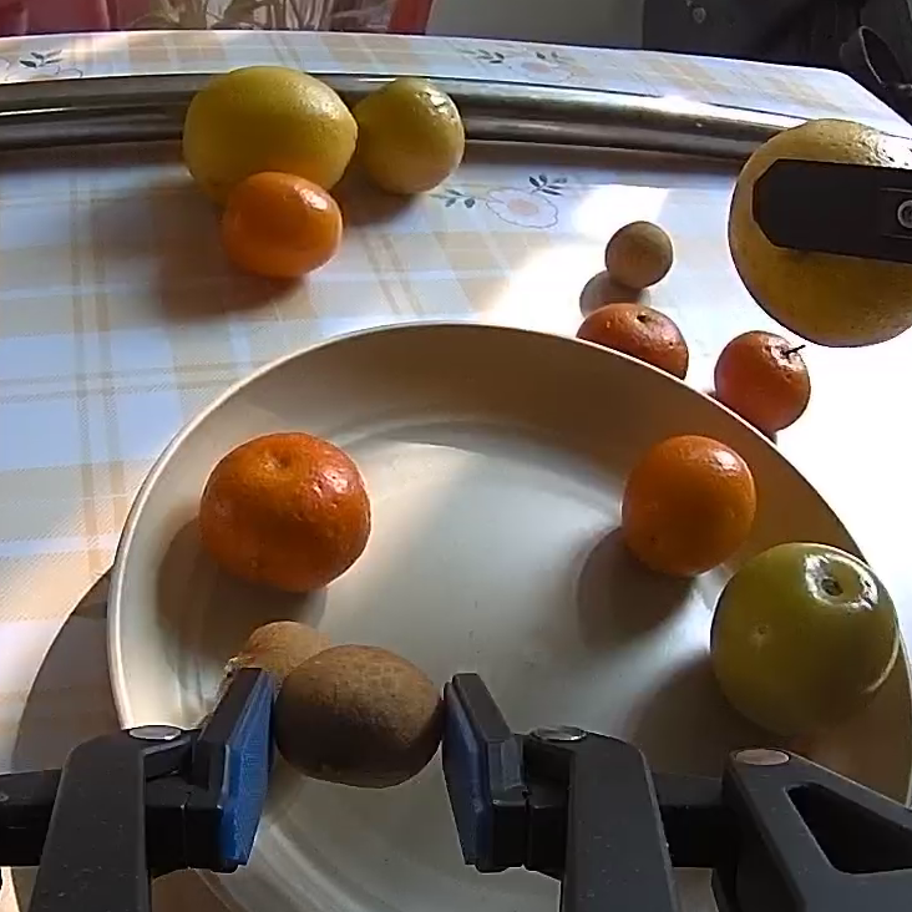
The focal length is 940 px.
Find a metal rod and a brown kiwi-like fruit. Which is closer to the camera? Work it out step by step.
Metal rod: at (131, 109), depth ≈ 34.5 cm
Brown kiwi-like fruit: at (359, 710), depth ≈ 14.1 cm
Depths: 14.1 < 34.5
Closer to the camera: brown kiwi-like fruit
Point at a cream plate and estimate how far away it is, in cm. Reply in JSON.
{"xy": [491, 441], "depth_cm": 26.8}
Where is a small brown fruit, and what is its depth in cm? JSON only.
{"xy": [643, 249], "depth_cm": 33.1}
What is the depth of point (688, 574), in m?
0.240
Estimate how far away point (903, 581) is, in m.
0.264
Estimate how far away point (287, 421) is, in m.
0.245
